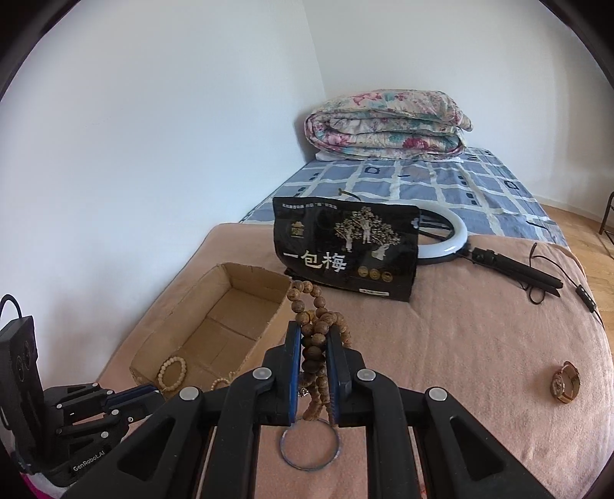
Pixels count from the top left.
- Of the two, the folded quilt at pixel (388, 125) and the black snack bag at pixel (345, 250), which one is farther back?
= folded quilt
- How distant is the black snack bag at pixel (345, 250) from pixel (200, 349) in centimeters?
= 28.3
- Quick one: depth of pixel (119, 211) in centimeters?
= 37.0
- Which is closer to the camera if you compare pixel (413, 226) and pixel (476, 157)?
= pixel (413, 226)
- How much distance separates the camera from pixel (352, 158) in centimeters?
= 98.6
